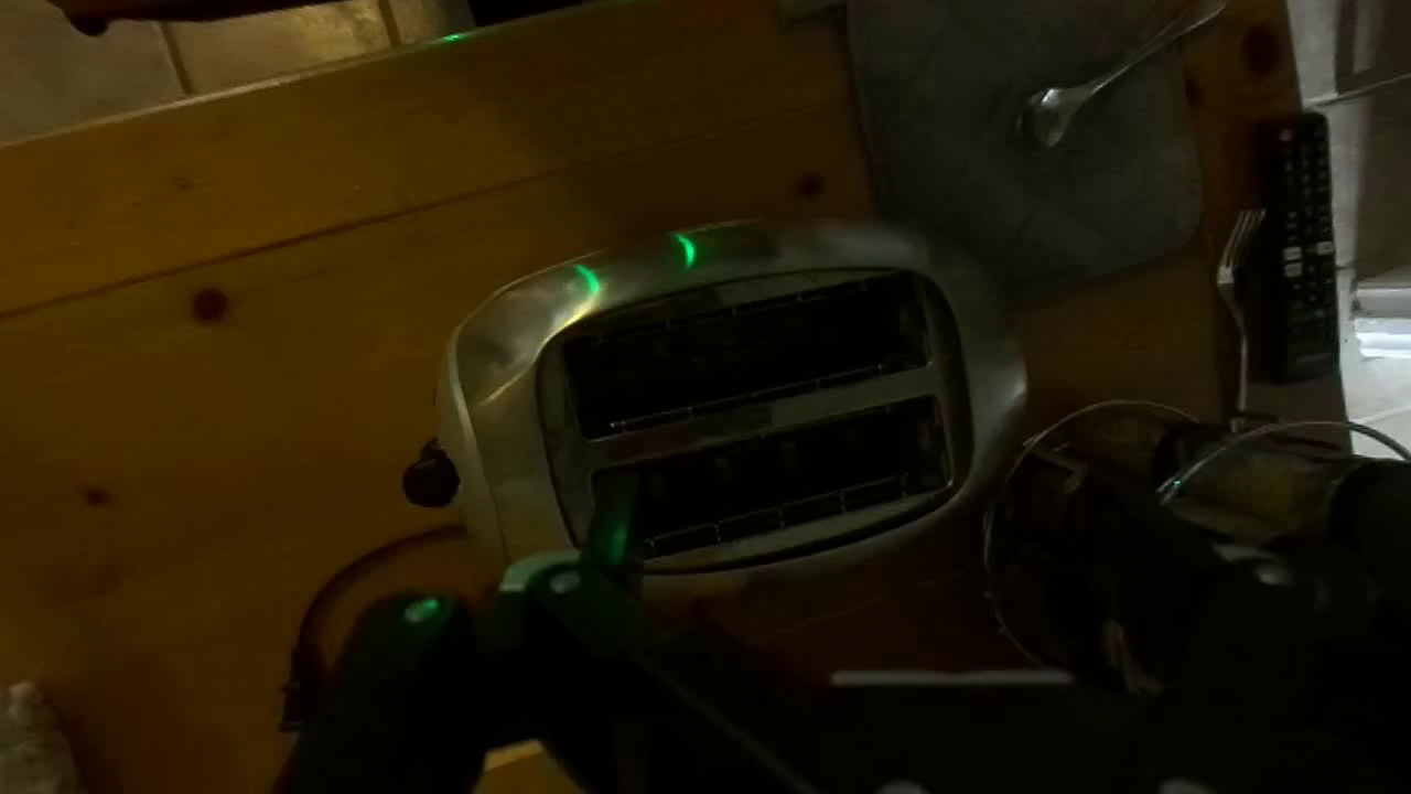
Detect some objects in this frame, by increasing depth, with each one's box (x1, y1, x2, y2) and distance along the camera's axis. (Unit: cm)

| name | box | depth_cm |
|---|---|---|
| silver toaster | [438, 223, 1026, 593] | 31.6 |
| gray placemat | [847, 0, 1202, 299] | 48.2 |
| metal spoon | [1020, 0, 1228, 149] | 48.7 |
| black remote control | [1241, 112, 1339, 383] | 51.4 |
| metal fork | [1217, 210, 1265, 421] | 52.3 |

